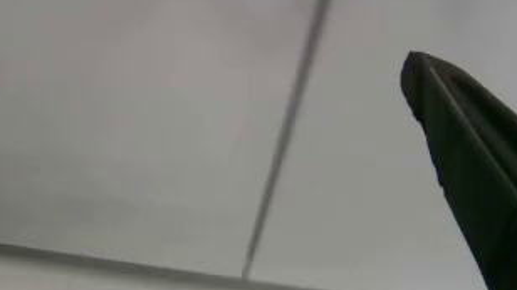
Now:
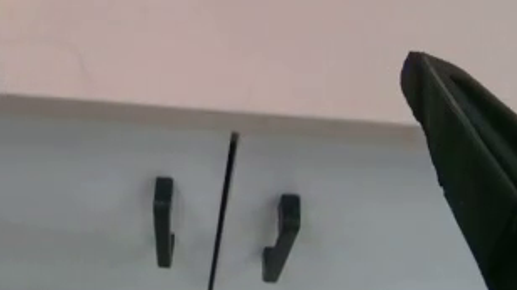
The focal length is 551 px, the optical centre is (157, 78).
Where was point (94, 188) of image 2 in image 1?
out of view
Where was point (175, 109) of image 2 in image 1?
out of view
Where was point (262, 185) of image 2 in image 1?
out of view
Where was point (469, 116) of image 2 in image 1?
on the gripper
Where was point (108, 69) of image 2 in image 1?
out of view
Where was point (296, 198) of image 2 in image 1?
out of view
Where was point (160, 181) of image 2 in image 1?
out of view
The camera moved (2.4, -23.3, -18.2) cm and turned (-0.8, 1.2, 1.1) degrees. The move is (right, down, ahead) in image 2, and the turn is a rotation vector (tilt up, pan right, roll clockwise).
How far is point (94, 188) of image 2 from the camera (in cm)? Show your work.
Match in image 1: out of view, so can't triangulate
Depth ≈ 39.1 cm
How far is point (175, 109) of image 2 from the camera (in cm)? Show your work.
Match in image 1: out of view, so can't triangulate
Depth ≈ 27.3 cm
